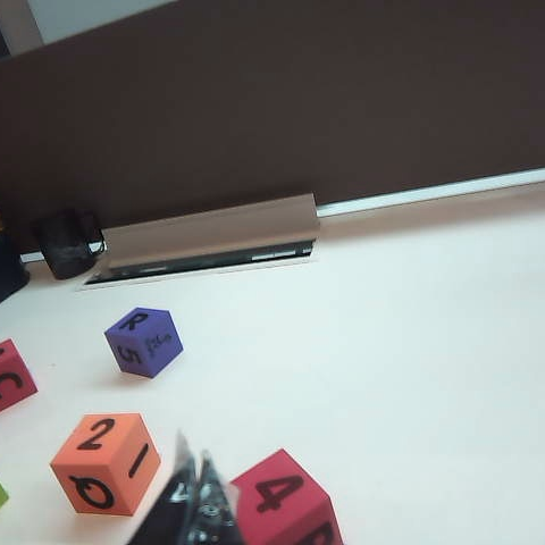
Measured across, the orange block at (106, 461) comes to 3.2 inches.
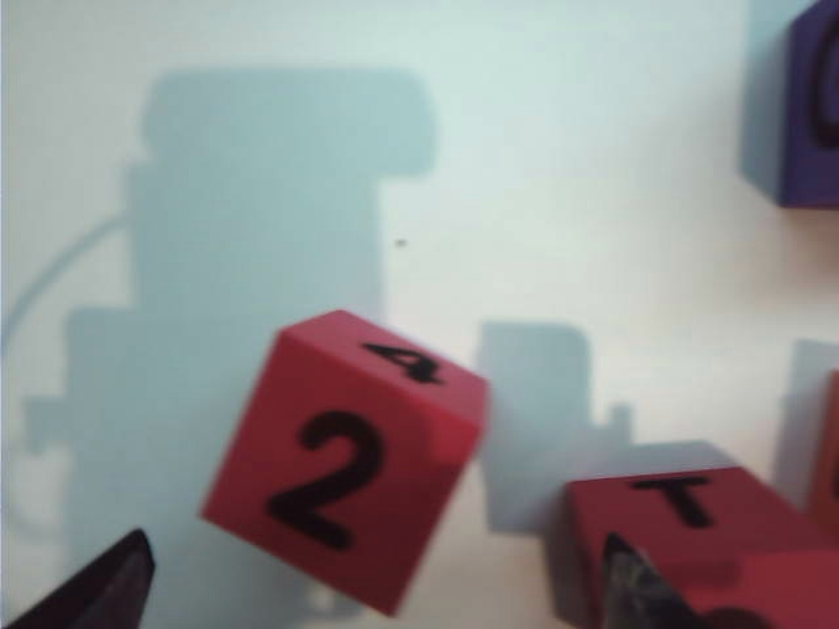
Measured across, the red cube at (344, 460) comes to 2.0 inches.
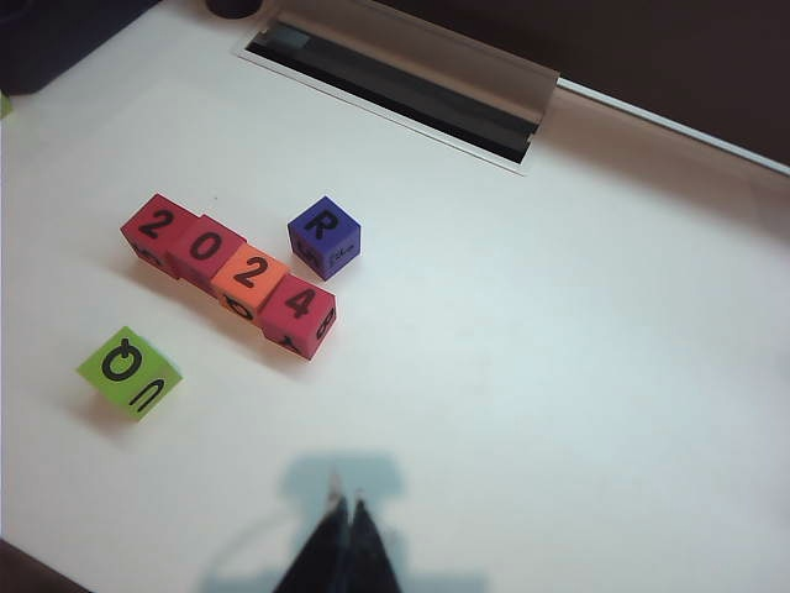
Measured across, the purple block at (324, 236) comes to 2.7 inches.
